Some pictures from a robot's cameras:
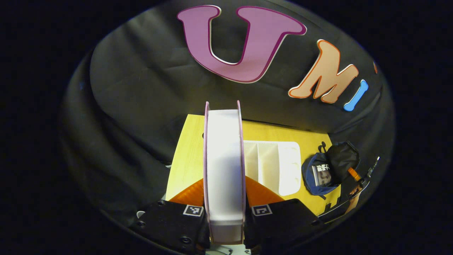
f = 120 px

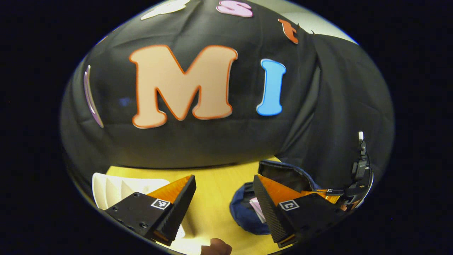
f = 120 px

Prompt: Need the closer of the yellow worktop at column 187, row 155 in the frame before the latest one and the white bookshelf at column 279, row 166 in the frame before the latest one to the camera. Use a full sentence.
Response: The nearer to the camera, of the yellow worktop at column 187, row 155 in the frame before the latest one and the white bookshelf at column 279, row 166 in the frame before the latest one, is the white bookshelf.

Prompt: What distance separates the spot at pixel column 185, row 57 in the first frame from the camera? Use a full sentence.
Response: The depth of the spot at pixel column 185, row 57 in the first frame is 24.1 cm.

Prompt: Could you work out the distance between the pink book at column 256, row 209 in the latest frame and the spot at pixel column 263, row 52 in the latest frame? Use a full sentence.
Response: Measured in 3D, the distance from the pink book at column 256, row 209 in the latest frame to the spot at pixel column 263, row 52 in the latest frame is 71.0 cm.

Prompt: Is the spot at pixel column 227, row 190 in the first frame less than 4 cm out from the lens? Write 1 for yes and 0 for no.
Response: 0

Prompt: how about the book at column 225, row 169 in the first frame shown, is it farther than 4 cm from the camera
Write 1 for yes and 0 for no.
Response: 1

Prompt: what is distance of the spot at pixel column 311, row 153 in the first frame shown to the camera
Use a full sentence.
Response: The distance between the lens and the spot at pixel column 311, row 153 in the first frame shown is 57.6 cm.

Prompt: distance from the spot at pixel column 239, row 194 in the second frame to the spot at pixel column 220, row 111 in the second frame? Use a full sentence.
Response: The actual distance between the spot at pixel column 239, row 194 in the second frame and the spot at pixel column 220, row 111 in the second frame is close to 38.6 cm.

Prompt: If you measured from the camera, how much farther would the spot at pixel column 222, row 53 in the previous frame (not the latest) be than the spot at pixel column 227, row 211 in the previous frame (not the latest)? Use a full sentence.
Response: Taking the spot at pixel column 227, row 211 in the previous frame (not the latest) as the reference, the spot at pixel column 222, row 53 in the previous frame (not the latest) is farther away by 15.2 cm.

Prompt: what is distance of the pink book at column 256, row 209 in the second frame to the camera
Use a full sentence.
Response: The camera sees the pink book at column 256, row 209 in the second frame at a depth of 33.2 cm.

